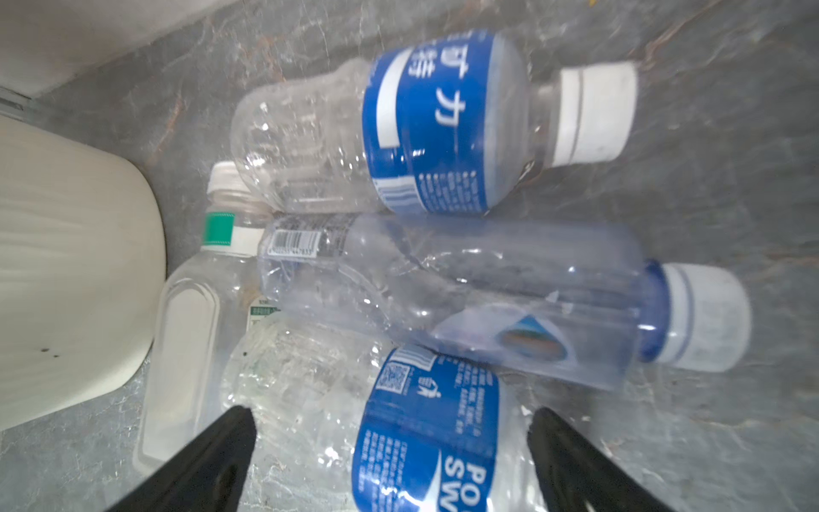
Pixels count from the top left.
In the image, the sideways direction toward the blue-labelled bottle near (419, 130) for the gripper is right.
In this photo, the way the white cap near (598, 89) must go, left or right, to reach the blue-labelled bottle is left.
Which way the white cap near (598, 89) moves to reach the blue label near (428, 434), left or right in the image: left.
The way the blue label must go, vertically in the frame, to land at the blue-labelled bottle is up.
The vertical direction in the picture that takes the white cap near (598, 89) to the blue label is down.
